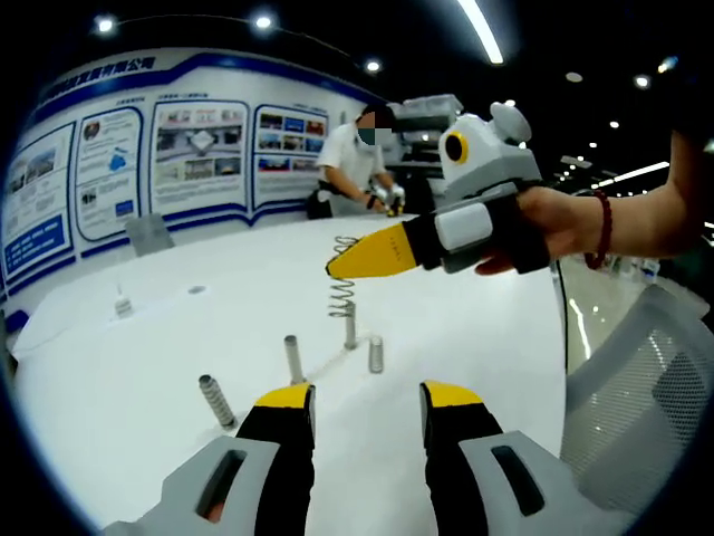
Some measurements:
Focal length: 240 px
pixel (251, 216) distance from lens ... 2.14 metres
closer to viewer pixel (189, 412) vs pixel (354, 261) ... Pixel (354, 261)
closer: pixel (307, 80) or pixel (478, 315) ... Pixel (478, 315)
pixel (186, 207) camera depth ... 1.59 metres
